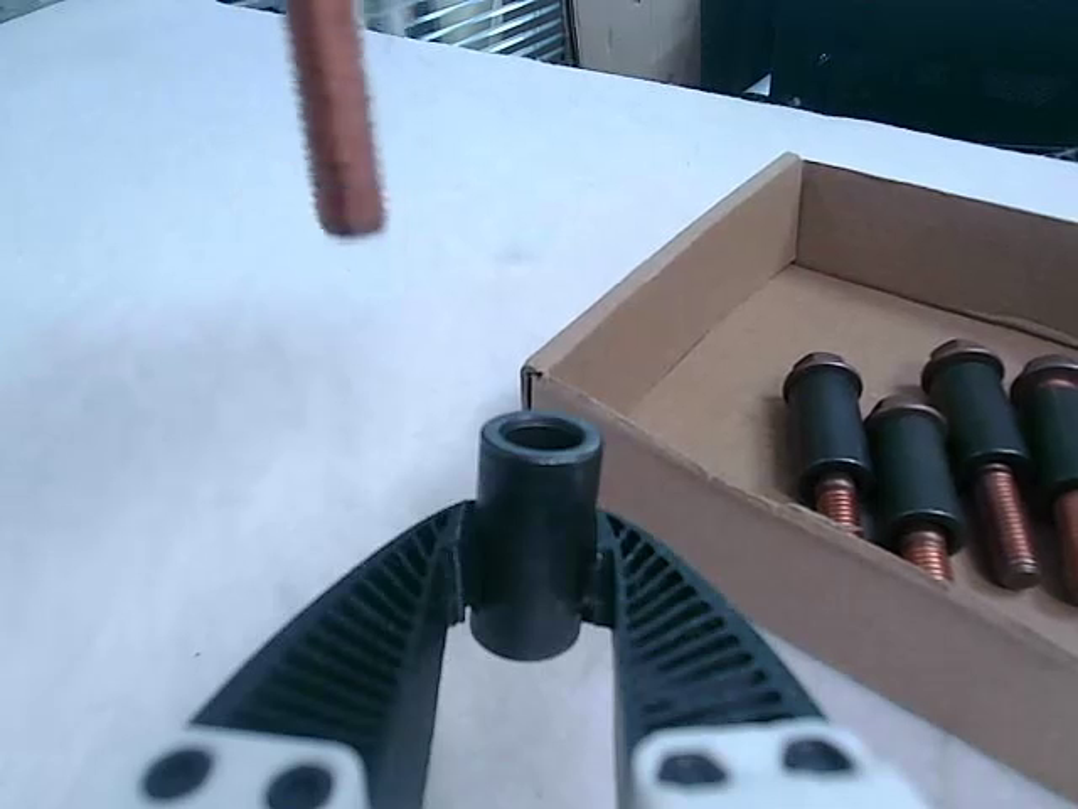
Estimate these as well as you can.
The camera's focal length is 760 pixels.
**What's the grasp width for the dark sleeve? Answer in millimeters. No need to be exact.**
I'd put it at 22 mm.

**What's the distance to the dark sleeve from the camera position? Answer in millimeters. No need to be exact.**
About 114 mm from the camera.

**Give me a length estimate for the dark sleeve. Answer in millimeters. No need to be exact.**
Looks like 41 mm.

